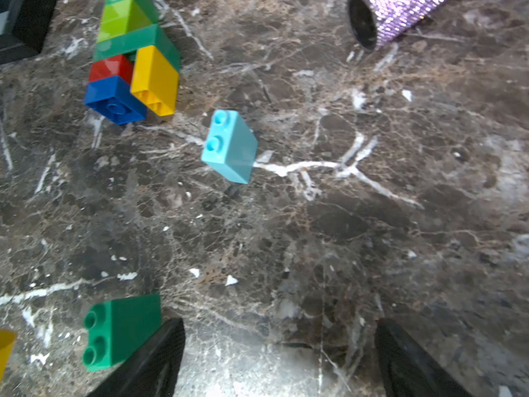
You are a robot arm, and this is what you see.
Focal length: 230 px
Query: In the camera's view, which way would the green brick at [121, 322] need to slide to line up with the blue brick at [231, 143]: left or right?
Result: Right
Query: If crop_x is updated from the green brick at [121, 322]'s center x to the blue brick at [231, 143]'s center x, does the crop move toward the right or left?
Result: Right
